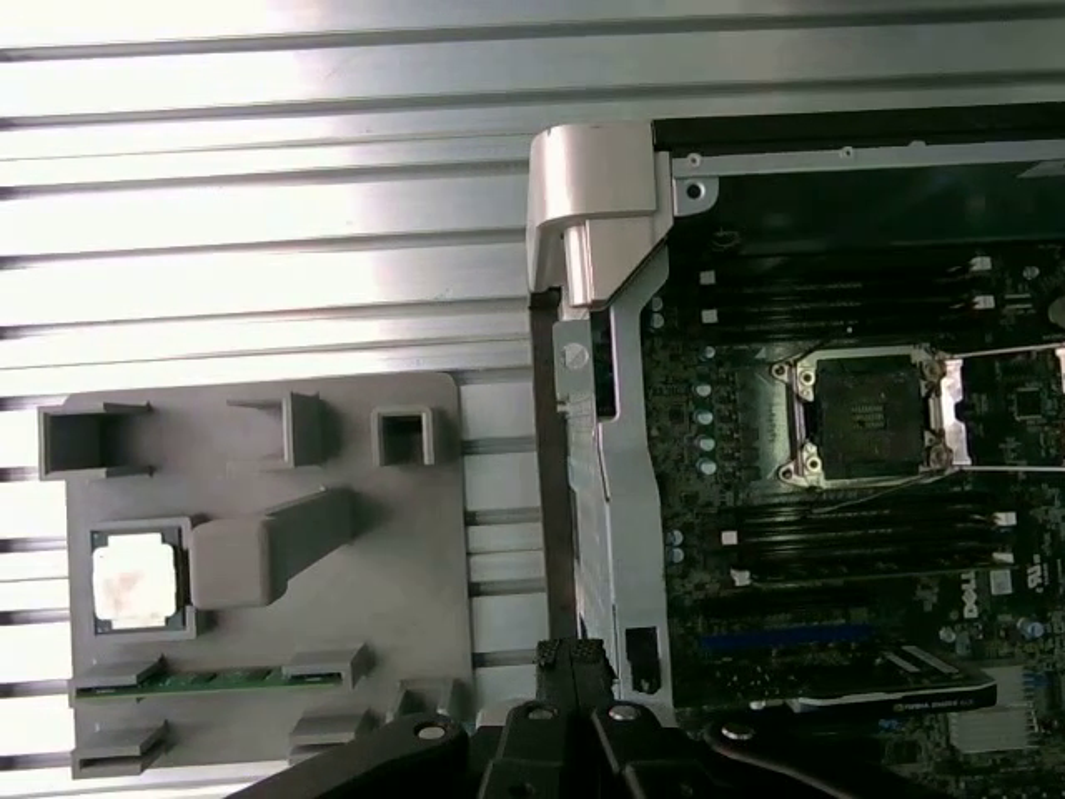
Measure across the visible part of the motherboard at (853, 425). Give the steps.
Actual size ≈ 26.6 cm
Edges: (853, 252), (853, 744)
Apparent size = 744 − 252 = 492 px
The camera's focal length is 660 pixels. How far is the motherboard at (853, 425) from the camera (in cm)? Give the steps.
Distance from the camera = focal length × actual size / apparent size = 660 × 26.6 / 492 = 35.7 cm
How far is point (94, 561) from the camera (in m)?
0.357
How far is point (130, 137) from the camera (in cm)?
37.4
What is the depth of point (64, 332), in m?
0.371
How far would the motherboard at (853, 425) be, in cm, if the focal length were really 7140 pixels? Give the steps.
Distance from the camera = focal length × actual size / apparent size = 7140 × 26.6 / 492 = 386.0 cm
